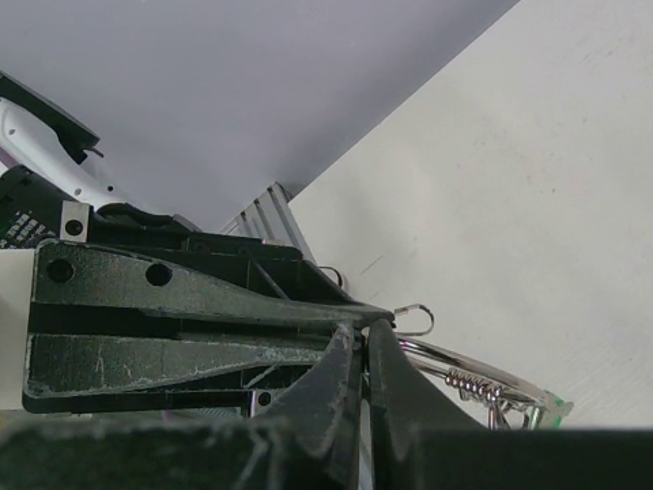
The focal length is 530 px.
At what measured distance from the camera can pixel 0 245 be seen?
25.8cm

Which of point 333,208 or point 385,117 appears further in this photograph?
point 385,117

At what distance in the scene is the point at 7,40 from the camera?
63.2 centimetres

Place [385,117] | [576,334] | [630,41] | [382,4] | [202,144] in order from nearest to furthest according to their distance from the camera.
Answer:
[576,334] → [630,41] → [382,4] → [202,144] → [385,117]

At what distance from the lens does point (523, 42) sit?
2.211 feet

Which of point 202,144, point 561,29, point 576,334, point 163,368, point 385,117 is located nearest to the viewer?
point 163,368

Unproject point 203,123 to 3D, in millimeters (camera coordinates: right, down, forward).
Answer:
(-169, -168, 760)

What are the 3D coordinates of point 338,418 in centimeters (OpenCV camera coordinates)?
(0.2, 2.6, 7.8)

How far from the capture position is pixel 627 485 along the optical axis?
0.030 meters

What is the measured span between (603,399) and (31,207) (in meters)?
0.423

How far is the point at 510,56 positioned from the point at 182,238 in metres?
0.588

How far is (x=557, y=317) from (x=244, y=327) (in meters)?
0.378

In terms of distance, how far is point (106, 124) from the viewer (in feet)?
2.374

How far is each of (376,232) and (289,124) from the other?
0.240 m

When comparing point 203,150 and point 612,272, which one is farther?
point 203,150

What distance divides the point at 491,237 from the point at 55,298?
45.9cm

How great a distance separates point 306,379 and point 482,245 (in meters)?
0.494

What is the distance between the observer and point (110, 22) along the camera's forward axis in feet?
2.131

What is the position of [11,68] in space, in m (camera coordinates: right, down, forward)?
(-0.364, -0.204, 0.653)

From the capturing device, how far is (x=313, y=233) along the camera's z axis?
2.422ft

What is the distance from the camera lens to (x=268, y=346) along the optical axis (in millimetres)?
172

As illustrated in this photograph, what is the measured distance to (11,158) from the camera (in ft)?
1.424

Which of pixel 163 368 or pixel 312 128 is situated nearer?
pixel 163 368
